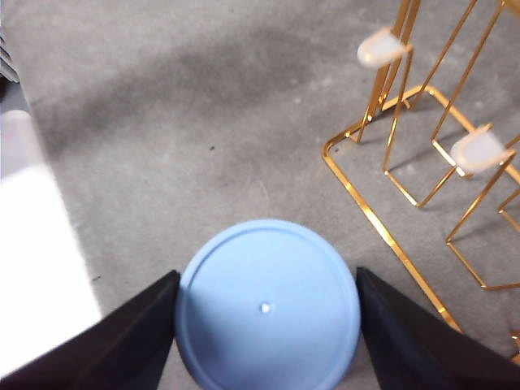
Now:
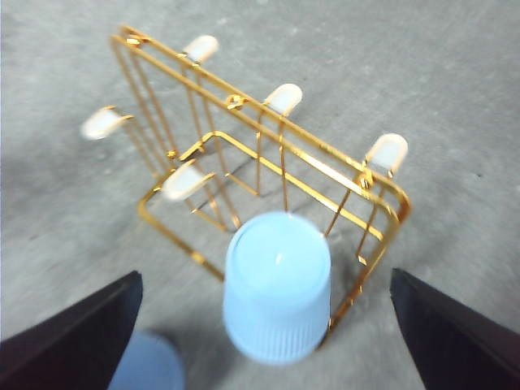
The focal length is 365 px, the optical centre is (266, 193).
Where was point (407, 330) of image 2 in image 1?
on the gripper
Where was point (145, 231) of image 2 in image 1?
[325, 178]
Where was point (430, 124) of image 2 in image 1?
out of view
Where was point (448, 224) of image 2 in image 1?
out of view
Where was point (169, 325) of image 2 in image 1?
hidden
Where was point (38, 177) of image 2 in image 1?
[226, 86]
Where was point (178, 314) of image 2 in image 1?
hidden
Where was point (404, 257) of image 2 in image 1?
out of view
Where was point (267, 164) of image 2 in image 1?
hidden
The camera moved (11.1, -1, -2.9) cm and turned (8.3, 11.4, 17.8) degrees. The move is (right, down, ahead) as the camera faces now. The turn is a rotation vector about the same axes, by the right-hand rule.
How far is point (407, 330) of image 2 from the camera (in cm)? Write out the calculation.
In image 1: it moves with the camera, so can't triangulate
Estimated depth ~ 11.0 cm
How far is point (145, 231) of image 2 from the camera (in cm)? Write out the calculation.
In image 1: (325, 178)
Lens distortion: small
Corrected for the turn = (325, 178) rotated by (-8.3, -11.4, -17.8) degrees = (254, 224)
Parallax in x = 254 - 145 = 109 px
Pixels from centre = 254 - 266 = -12 px
Depth = (focal length * move right - pixels from centre * move ahead) / parallax = (365 * 11.1 - (-12) * (-2.9)) / 109 = (4051.5 - 34.8) / 109 = 4016.7 / 109 = 36.9 cm
